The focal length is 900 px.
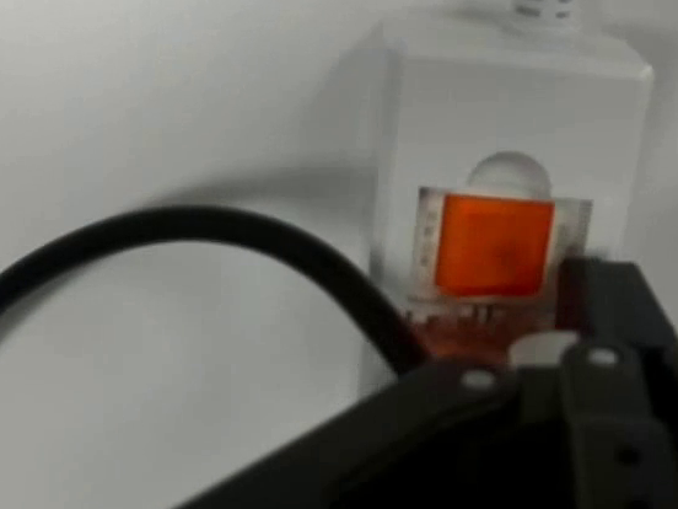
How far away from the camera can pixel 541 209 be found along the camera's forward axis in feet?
0.551

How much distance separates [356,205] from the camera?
0.690ft

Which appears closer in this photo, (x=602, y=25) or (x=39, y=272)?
(x=602, y=25)

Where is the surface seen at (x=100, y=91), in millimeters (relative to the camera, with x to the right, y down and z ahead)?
(-51, -35, 201)

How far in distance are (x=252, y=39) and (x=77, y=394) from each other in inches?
3.90

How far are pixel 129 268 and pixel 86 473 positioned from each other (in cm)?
6.0

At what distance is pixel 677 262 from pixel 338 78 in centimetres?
9.4

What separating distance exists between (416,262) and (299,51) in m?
0.057

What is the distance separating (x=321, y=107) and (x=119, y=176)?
0.158 feet

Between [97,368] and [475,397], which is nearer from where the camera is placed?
[475,397]

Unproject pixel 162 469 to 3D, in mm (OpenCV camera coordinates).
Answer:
(-44, 55, 240)

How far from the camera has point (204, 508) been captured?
3.85 inches

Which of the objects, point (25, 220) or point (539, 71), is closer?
point (539, 71)

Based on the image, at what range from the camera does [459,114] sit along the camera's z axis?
0.528 ft

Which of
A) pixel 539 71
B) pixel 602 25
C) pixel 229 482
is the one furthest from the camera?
pixel 602 25

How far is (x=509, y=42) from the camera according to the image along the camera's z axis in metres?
0.167

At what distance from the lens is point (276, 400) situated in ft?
0.760

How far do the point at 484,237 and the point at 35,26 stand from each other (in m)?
0.105

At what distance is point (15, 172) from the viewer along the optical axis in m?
0.209

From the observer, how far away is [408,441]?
107 mm

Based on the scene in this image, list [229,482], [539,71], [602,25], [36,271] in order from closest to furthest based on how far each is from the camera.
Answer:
[229,482], [539,71], [602,25], [36,271]

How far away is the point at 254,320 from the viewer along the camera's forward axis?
22.3cm

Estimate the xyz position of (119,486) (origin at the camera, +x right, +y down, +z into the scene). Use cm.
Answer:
(-5.6, 6.0, 24.3)
